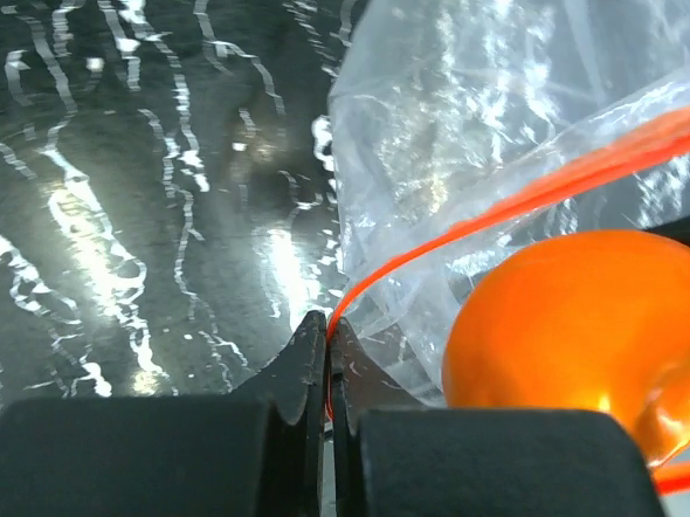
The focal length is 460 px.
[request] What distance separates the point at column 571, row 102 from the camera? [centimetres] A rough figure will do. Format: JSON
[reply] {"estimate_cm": 37}
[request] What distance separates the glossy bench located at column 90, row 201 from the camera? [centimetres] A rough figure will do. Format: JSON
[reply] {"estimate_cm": 27}
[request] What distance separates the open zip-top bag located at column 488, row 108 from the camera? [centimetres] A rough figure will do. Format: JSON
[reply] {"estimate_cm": 34}
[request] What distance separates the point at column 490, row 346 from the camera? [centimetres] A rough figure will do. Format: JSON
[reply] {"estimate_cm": 11}
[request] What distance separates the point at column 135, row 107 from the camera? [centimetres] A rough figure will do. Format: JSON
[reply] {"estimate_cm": 26}
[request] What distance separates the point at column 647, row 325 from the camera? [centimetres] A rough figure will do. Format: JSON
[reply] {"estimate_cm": 10}
